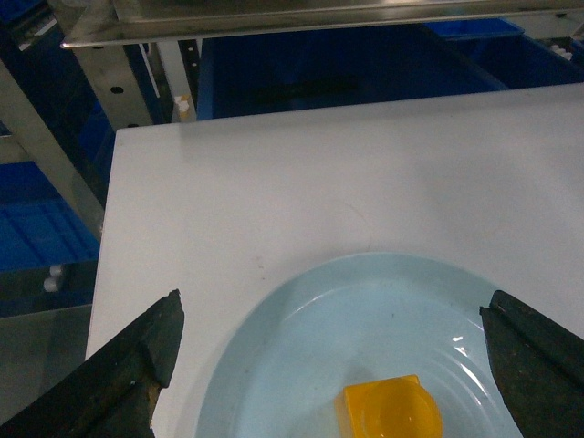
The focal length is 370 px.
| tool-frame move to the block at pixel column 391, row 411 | right 2 cm, down 5 cm, back 0 cm |
